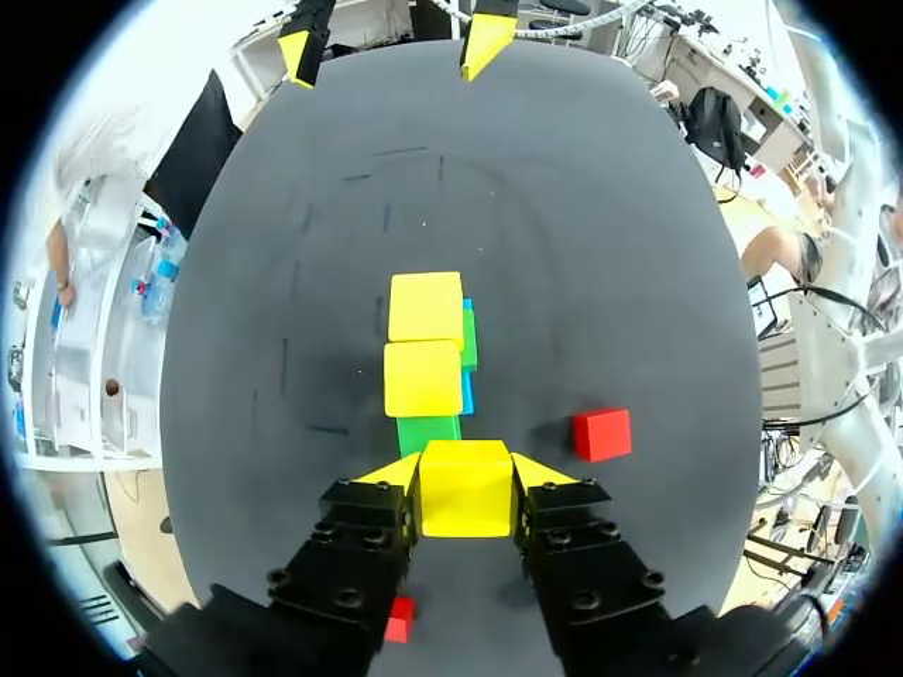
Question: After a quarter turn clockwise, is the small red plastic cube @ (x=600, y=430) above or below the yellow cube @ (x=425, y=299)?
Answer: below

Question: To switch this shot from landscape to portrait, suppose you rotate it a quarter turn to the left, counterclockwise. Would the yellow cube @ (x=425, y=299) then sit above or below the small red plastic cube @ (x=600, y=430)?
Answer: below

